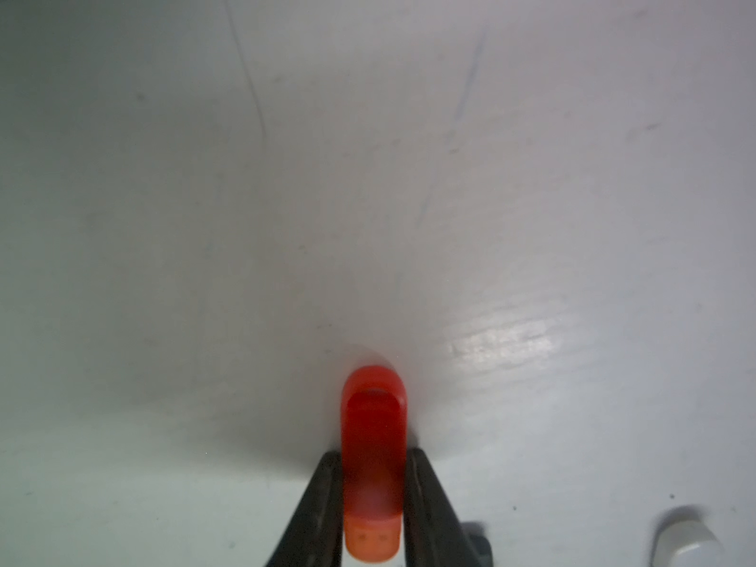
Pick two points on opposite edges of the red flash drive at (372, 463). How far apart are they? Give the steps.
Actual size ≈ 1.6 cm
Endpoints: (342, 463), (404, 464)
Size in the image = √((404 − 342)² + (464 − 463)²) = 62 px
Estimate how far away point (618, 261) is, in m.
0.068
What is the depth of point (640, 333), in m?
0.074
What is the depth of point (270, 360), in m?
0.076
